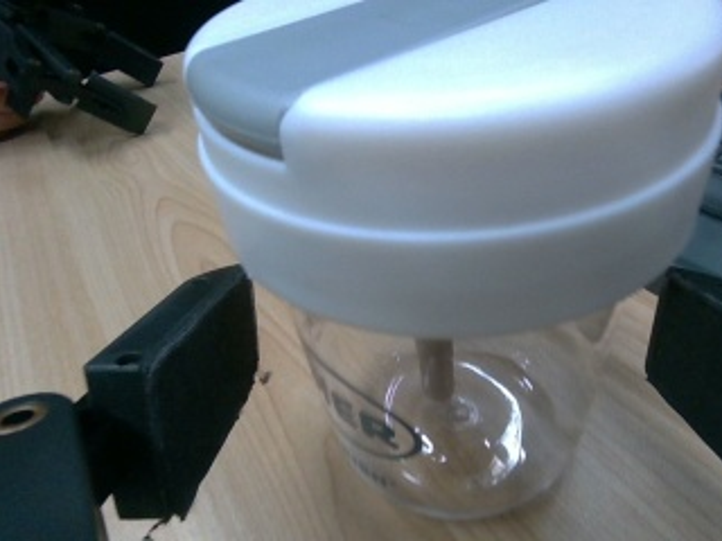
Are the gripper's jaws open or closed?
The gripper's jaws are open, with one on each side of the container.
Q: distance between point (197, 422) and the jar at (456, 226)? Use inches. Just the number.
1.9
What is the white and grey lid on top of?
A clear container
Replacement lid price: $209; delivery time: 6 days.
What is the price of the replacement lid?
$209
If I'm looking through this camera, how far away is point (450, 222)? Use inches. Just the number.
2.6
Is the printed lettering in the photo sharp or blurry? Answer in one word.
Blurry
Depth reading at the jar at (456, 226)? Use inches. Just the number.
2.6
